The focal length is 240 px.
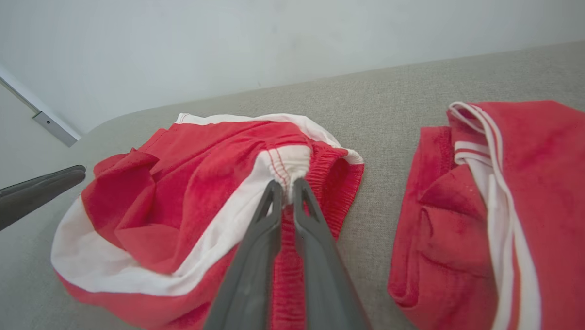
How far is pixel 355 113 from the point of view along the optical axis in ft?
0.75

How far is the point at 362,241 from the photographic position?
0.470 ft

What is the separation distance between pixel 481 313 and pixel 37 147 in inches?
51.33

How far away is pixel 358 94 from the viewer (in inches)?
10.04

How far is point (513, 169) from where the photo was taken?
0.374 feet

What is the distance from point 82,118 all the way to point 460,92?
117.9 centimetres

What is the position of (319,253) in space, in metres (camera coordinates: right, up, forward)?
(0.008, -0.025, 0.067)

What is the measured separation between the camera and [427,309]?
100mm

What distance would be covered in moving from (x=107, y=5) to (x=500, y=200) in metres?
0.74

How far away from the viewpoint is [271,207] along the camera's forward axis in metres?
0.09

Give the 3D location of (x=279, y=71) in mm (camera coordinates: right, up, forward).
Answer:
(-28, 203, 513)

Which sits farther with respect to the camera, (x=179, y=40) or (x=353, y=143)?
(x=179, y=40)

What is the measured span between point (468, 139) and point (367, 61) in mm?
357

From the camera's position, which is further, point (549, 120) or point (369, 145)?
point (369, 145)

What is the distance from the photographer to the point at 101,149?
407 millimetres

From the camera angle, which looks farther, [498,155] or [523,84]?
[523,84]

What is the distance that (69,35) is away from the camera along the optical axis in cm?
59.9

